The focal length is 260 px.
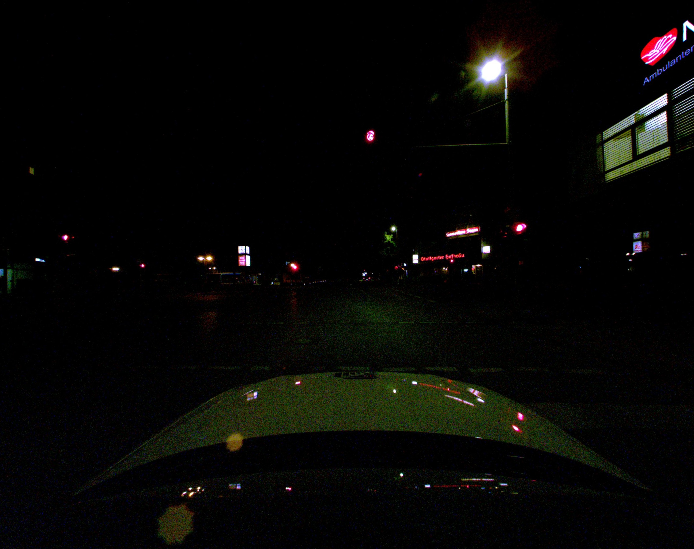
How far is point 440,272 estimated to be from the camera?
40177 millimetres

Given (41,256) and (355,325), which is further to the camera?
(41,256)

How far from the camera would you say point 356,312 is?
10395 millimetres

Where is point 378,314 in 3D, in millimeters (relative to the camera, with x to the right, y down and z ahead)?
(1026, 1571, 9980)

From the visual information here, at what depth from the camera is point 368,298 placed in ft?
57.0

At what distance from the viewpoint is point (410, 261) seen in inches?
1972

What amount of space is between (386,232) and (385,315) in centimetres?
2943

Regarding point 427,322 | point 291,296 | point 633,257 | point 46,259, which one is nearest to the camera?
point 427,322

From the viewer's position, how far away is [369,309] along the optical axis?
11.5 meters

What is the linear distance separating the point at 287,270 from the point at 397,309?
3416cm

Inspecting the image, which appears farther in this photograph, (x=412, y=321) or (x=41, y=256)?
(x=41, y=256)

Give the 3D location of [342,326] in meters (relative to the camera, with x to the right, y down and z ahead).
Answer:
(-0.27, 1.56, 7.63)

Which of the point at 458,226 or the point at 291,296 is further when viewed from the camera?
the point at 458,226

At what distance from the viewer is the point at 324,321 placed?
28.1ft

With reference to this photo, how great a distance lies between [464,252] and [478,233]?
9.65 ft

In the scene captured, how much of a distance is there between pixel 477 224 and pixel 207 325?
33436mm

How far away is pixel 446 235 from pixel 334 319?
31.4 m

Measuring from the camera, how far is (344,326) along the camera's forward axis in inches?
301

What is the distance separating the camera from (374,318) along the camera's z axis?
904 centimetres

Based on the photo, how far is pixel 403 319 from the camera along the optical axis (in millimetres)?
8717

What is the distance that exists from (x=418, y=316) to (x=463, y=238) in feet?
107

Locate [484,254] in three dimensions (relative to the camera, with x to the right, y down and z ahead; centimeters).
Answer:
(1687, -231, 3298)

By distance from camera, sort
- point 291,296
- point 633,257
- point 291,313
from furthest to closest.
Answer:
point 291,296
point 633,257
point 291,313
